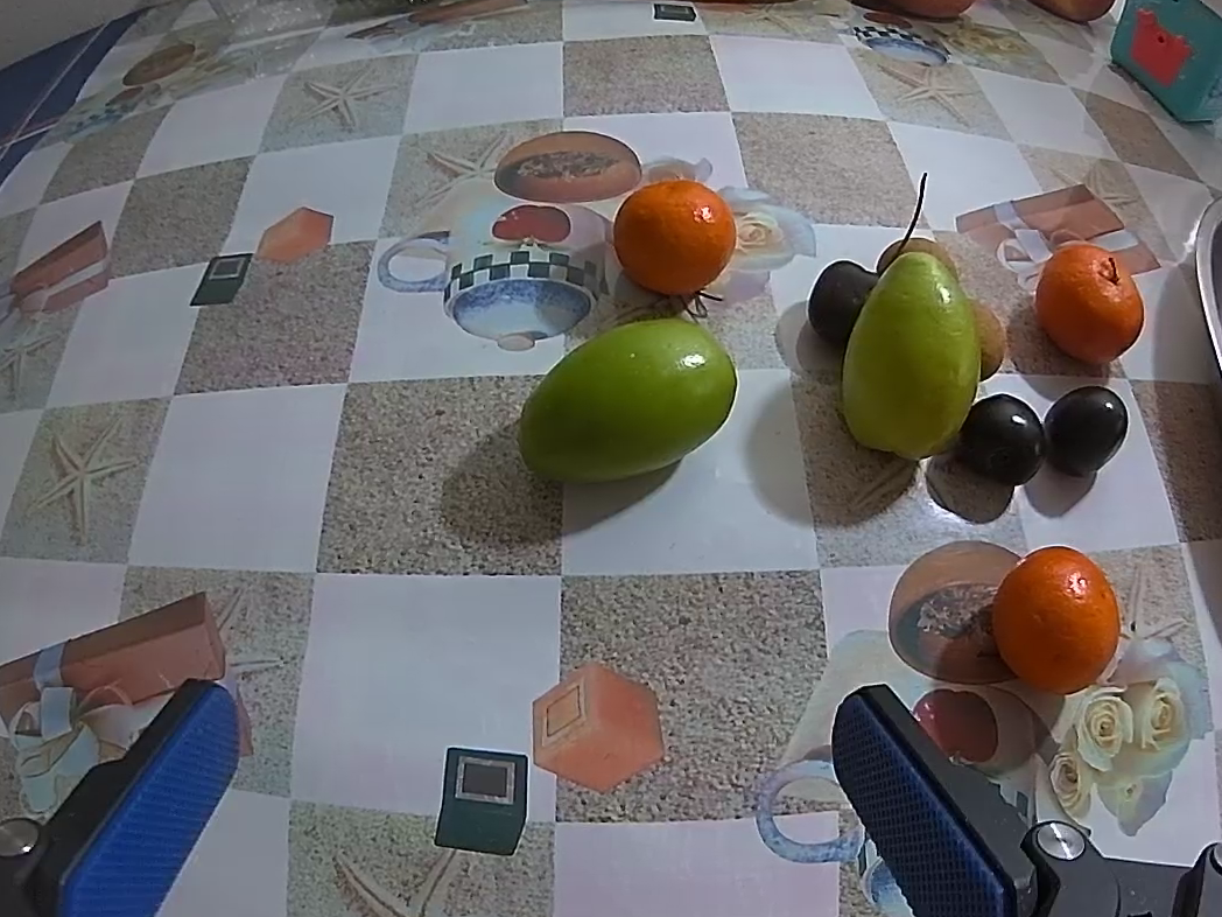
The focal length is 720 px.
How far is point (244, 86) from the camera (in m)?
0.301
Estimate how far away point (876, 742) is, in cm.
9.0
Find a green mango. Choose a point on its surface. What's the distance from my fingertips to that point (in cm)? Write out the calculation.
Where the fingertips would meet: at (528, 661), depth ≈ 13.1 cm
Green mango: at (644, 393), depth ≈ 16.5 cm
Ahead = object depth − fingertip depth = 16.5 − 13.1 = 3.4 cm
Right of the fingertips ≈ 2.7 cm
Down from the fingertips ≈ -5.4 cm
Straight-line distance = √(ahead² + right² + down²) = √(3.4² + 2.7² + (-5.4)²) = 6.9 cm
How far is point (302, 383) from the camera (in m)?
0.218
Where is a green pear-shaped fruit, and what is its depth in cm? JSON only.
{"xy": [910, 366], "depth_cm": 15.5}
